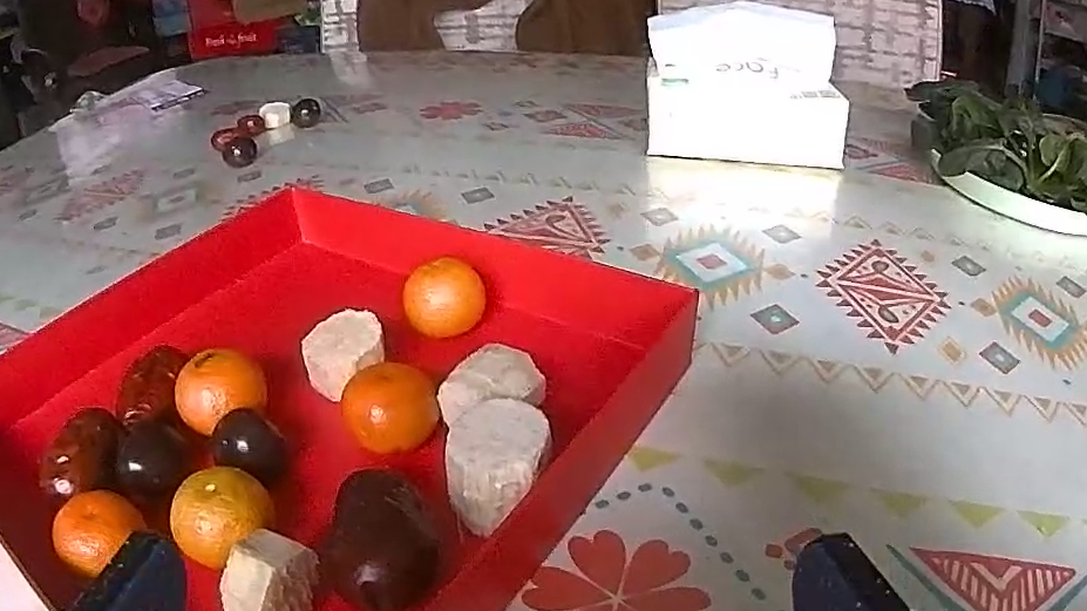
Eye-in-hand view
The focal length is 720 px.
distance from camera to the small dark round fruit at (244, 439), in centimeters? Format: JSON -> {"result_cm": 23.2}
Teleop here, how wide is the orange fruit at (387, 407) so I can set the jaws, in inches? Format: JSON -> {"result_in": 1.3}
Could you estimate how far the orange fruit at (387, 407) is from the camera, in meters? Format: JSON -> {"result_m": 0.238}
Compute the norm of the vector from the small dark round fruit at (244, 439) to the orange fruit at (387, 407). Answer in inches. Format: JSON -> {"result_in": 2.0}
